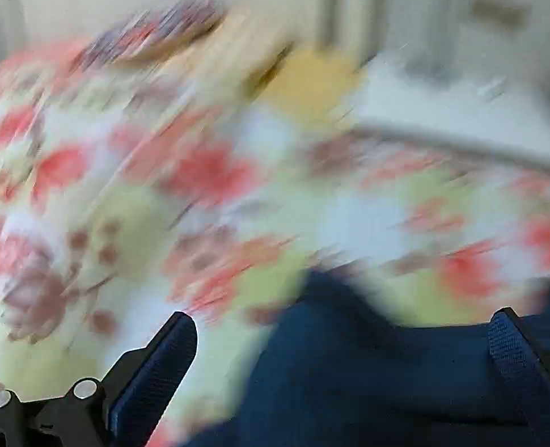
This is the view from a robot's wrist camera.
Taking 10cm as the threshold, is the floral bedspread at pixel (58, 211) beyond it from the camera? yes
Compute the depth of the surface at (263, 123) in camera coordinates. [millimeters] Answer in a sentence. The surface at (263, 123) has a depth from the camera of 340mm.
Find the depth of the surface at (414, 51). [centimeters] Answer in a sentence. The surface at (414, 51) appears at a camera distance of 85.8cm.
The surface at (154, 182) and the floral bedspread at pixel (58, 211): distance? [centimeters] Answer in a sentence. The 3D distance between the surface at (154, 182) and the floral bedspread at pixel (58, 211) comes to 8.0cm.
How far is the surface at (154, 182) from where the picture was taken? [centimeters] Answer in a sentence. The surface at (154, 182) is at a depth of 25.9cm.
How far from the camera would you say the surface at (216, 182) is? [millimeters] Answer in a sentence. The camera is separated from the surface at (216, 182) by 281mm.
